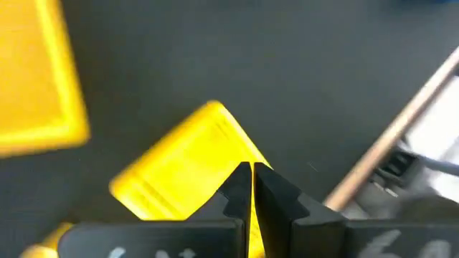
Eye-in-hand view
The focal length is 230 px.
| fingertips to the yellow basket at pixel [44, 125] (m) | 0.205 |
